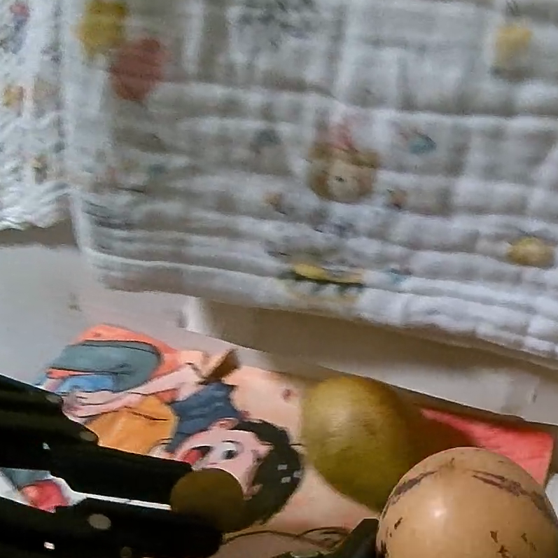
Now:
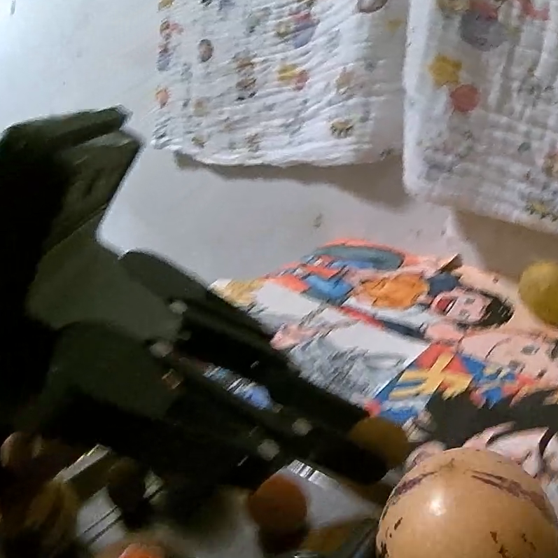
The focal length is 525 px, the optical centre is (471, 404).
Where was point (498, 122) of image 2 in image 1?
[207, 98]
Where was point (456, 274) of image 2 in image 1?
[229, 385]
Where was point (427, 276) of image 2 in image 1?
[181, 398]
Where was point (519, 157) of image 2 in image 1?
[257, 164]
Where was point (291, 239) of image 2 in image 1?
[58, 326]
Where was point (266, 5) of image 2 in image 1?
out of view
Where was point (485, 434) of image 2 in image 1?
out of view
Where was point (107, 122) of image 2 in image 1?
out of view
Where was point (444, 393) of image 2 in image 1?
out of view
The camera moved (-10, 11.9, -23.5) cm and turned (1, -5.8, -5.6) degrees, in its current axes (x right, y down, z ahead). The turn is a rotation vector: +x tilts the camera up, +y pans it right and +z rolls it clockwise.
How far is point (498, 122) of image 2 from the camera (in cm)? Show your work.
In image 1: (207, 98)
Lens distortion: too large to triangulate
Depth by eye: about 40.9 cm
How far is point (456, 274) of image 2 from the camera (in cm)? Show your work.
In image 1: (229, 385)
Lens distortion: too large to triangulate
Depth by eye: about 54.2 cm
